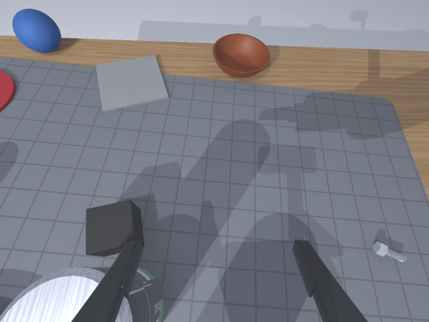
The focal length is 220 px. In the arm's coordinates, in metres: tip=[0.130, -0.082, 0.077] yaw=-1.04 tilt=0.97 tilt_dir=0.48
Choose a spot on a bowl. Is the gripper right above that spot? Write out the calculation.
Bowl: pixel (241, 55)
Where the gripper would land if lowered straight down: (208, 256)
Offset right in the picture ≈ 0.051 m
Offset up in the picture ≈ 0.308 m
Picture right, in the arm's axes = (cos(yaw), sin(yaw)) = (cos(-1.04), sin(-1.04)) = (0.506, -0.862)
Picture up, in the arm's axes = (-sin(yaw), cos(yaw)) = (0.862, 0.506)
Move = offset right × picture right + offset up × picture up = 0.051 × (0.506, -0.862) + 0.308 × (0.862, 0.506) = (0.291, 0.112) m
Target = tip + move = (0.130, -0.082) + (0.291, 0.112) = (0.421, 0.030) m
Distance to move = √(0.291² + 0.112²) = 0.312 m
Lined up (within 0.02 m)? 0.312 ≥ 0.02, so no
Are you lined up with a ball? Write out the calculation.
Ball: pixel (36, 30)
Where the gripper would land if lowered straight down: (208, 256)
Offset right in the picture ≈ -0.246 m
Offset up in the picture ≈ 0.287 m
Picture right, in the arm's axes = (cos(yaw), sin(yaw)) = (cos(-1.04), sin(-1.04)) = (0.506, -0.862)
Picture up, in the arm's axes = (-sin(yaw), cos(yaw)) = (0.862, 0.506)
Move = offset right × picture right + offset up × picture up = -0.246 × (0.506, -0.862) + 0.287 × (0.862, 0.506) = (0.123, 0.357) m
Target = tip + move = (0.130, -0.082) + (0.123, 0.357) = (0.253, 0.275) m
Distance to move = √(0.123² + 0.357²) = 0.378 m
Lined up (within 0.02 m)? 0.378 ≥ 0.02, so no
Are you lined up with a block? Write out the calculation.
Block: pixel (112, 227)
Where the gripper would land if lowered straight down: (208, 256)
Offset right in the picture ≈ -0.090 m
Offset up in the picture ≈ 0.021 m
Picture right, in the arm's axes = (cos(yaw), sin(yaw)) = (cos(-1.04), sin(-1.04)) = (0.506, -0.862)
Picture up, in the arm's axes = (-sin(yaw), cos(yaw)) = (0.862, 0.506)
Move = offset right × picture right + offset up × picture up = -0.090 × (0.506, -0.862) + 0.021 × (0.862, 0.506) = (-0.027, 0.088) m
Target = tip + move = (0.130, -0.082) + (-0.027, 0.088) = (0.103, 0.006) m
Distance to move = √((-0.027)² + 0.088²) = 0.092 m
Lined up (within 0.02 m)? 0.092 ≥ 0.02, so no
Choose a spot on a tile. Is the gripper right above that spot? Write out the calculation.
Tile: pixel (130, 82)
Where the gripper would land if lowered straight down: (208, 256)
Offset right in the picture ≈ -0.120 m
Offset up in the picture ≈ 0.236 m
Picture right, in the arm's axes = (cos(yaw), sin(yaw)) = (cos(-1.04), sin(-1.04)) = (0.506, -0.862)
Picture up, in the arm's axes = (-sin(yaw), cos(yaw)) = (0.862, 0.506)
Move = offset right × picture right + offset up × picture up = -0.120 × (0.506, -0.862) + 0.236 × (0.862, 0.506) = (0.143, 0.223) m
Target = tip + move = (0.130, -0.082) + (0.143, 0.223) = (0.273, 0.141) m
Distance to move = √(0.143² + 0.223²) = 0.265 m
Lined up (within 0.02 m)? 0.265 ≥ 0.02, so no
